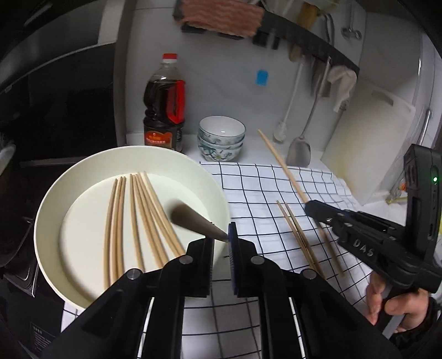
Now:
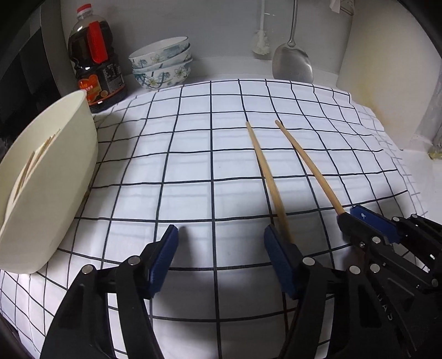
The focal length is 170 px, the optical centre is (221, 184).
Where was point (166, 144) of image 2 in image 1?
[247, 211]
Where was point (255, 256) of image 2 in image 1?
[303, 262]
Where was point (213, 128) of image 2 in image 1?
[268, 203]
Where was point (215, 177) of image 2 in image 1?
[279, 231]
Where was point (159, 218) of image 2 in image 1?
[263, 252]
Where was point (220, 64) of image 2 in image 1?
[251, 143]
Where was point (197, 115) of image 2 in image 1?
[255, 191]
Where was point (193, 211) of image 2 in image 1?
[276, 247]
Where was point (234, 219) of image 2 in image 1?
[292, 249]
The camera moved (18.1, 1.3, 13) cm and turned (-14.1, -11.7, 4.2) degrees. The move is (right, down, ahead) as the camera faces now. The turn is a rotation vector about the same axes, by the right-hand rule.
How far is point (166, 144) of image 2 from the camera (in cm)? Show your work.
Match in image 1: (247, 211)
Lens distortion: small
Without the rotation = (247, 211) rotated by (14.1, 11.7, -4.2) degrees = (284, 166)
Disparity in x = 284 − 166 = 118 px
Pixels from centre = 284 − 221 = 63 px
Depth = (focal length × move right − pixels from centre × move ahead) / disparity = (170 × 18.1 − 63 × 13) / 118 = (3077 − 819) / 118 = 2258 / 118 = 19.1 cm
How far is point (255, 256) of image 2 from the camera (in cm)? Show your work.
Match in image 1: (303, 262)
Lens distortion: too large to triangulate
Depth by eye ≈ 11.3 cm
